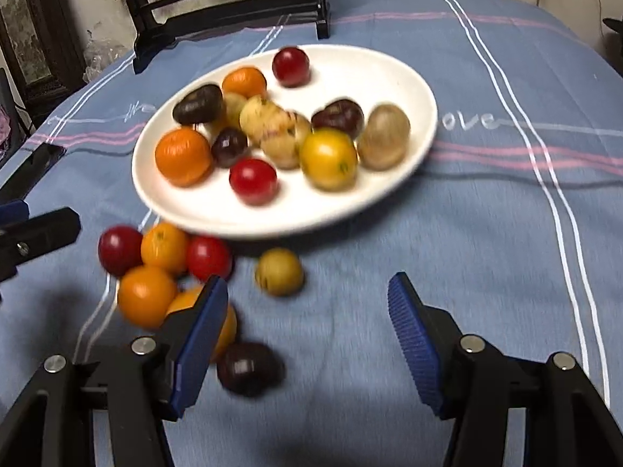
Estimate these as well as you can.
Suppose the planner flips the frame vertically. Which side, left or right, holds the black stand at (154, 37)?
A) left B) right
A

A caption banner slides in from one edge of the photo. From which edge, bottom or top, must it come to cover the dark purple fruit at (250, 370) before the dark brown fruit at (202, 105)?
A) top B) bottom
B

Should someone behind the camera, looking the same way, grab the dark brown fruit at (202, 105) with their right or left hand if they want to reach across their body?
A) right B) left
A

